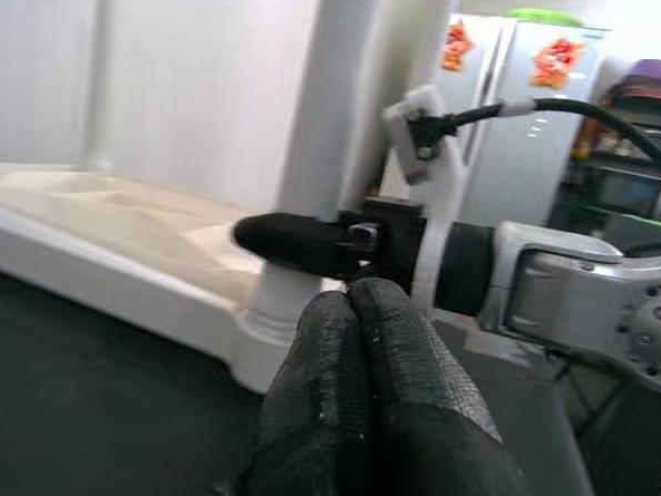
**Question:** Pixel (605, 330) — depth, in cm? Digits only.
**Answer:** 21.0

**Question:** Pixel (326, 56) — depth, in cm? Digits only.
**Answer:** 23.8

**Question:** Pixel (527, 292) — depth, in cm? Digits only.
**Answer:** 22.2

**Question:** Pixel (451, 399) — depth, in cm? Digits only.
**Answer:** 6.0

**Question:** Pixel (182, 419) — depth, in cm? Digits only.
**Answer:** 22.7

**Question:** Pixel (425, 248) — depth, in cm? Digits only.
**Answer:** 23.2

